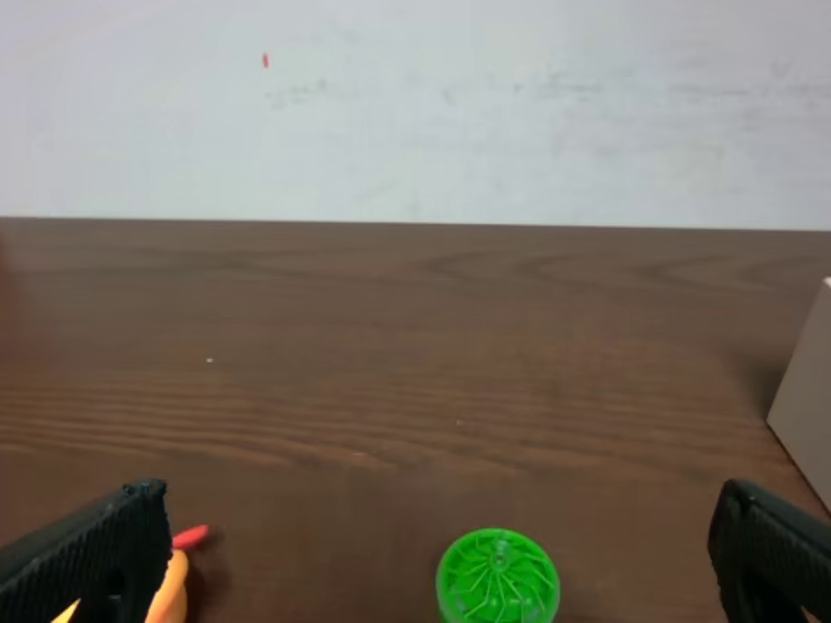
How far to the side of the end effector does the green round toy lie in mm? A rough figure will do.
Right: 27 mm.
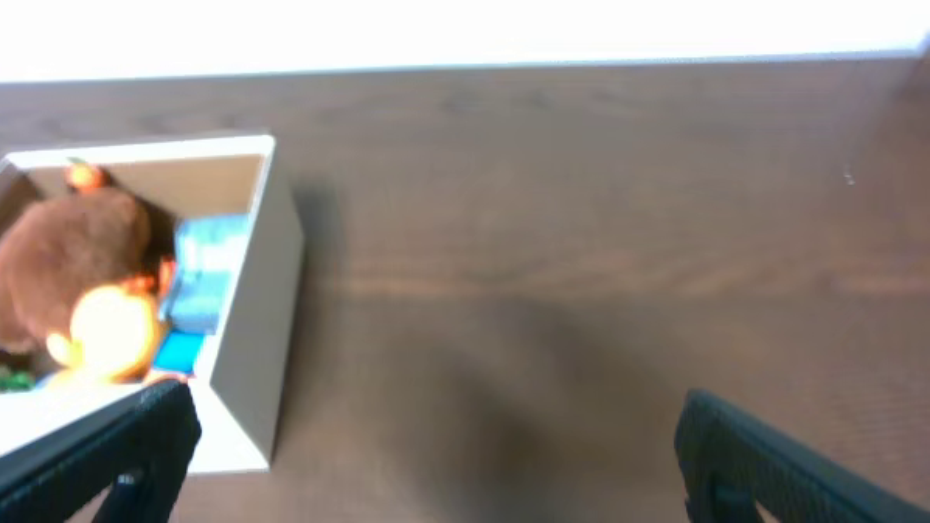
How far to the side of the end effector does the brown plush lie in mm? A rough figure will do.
Left: 214 mm.
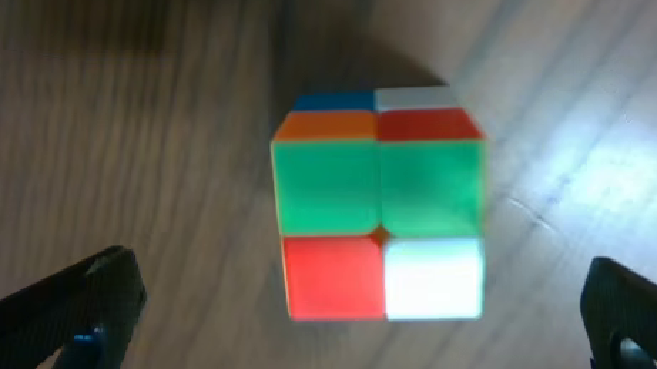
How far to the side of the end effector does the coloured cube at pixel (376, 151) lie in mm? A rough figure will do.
Right: 5 mm.
